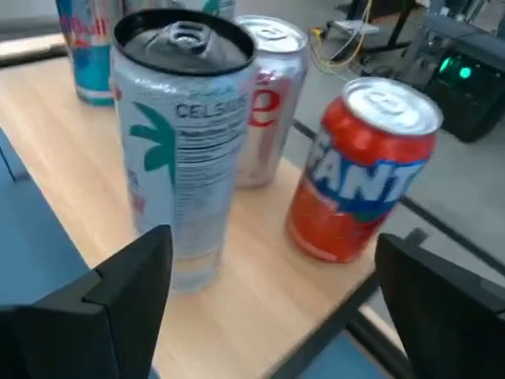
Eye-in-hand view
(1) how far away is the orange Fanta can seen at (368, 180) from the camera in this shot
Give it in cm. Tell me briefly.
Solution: It's about 18.6 centimeters away.
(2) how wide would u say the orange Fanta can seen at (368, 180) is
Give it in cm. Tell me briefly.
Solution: Maybe 6.1 centimeters.
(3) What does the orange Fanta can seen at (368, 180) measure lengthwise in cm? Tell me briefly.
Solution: Around 12.5 centimeters, longest side.
